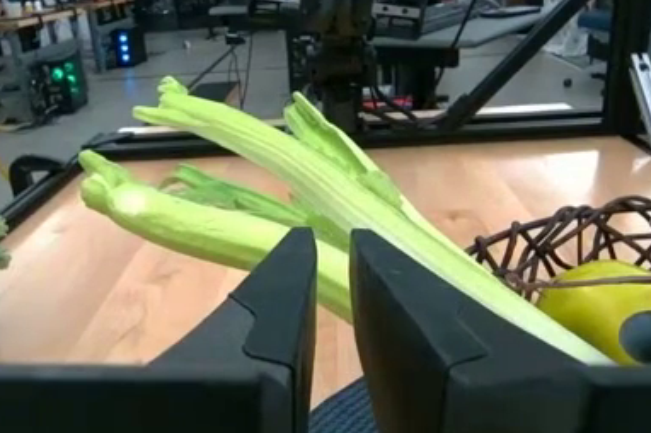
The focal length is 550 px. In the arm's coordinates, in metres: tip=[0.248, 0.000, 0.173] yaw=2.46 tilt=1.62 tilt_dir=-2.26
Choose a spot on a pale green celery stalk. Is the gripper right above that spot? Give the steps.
Pale green celery stalk: pixel (329, 188)
Where the gripper would land: below the image
Offset right in the image ≈ 0.004 m
Offset up in the image ≈ 0.081 m
Image right, in the arm's axes = (cos(yaw), sin(yaw)) = (cos(2.46), sin(2.46)) = (-0.777, 0.630)
Image up, in the arm's axes = (-sin(yaw), cos(yaw)) = (-0.630, -0.777)
Move = offset right × image right + offset up × image up = 0.004 × (-0.777, 0.630) + 0.081 × (-0.630, -0.777) = (-0.054, -0.060) m
Target = tip + move = (0.248, 0.000) + (-0.054, -0.060) = (0.194, -0.060) m
Length of the move = √((-0.054)² + (-0.060)²) = 0.081 m
Lined up (within 0.02 m)? 0.081 ≥ 0.02, so no
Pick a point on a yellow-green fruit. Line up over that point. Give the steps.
Yellow-green fruit: pixel (602, 305)
Where the gripper would land: below the image
Offset right in the image ≈ 0.108 m
Offset up in the image ≈ 0.090 m
Image right, in the arm's axes = (cos(yaw), sin(yaw)) = (cos(2.46), sin(2.46)) = (-0.777, 0.630)
Image up, in the arm's axes = (-sin(yaw), cos(yaw)) = (-0.630, -0.777)
Move = offset right × image right + offset up × image up = 0.108 × (-0.777, 0.630) + 0.090 × (-0.630, -0.777) = (-0.141, -0.002) m
Target = tip + move = (0.248, 0.000) + (-0.141, -0.002) = (0.107, -0.002) m
Length of the move = √((-0.141)² + (-0.002)²) = 0.141 m
Lined up before the move (within 0.02 m)? 0.141 ≥ 0.02, so no
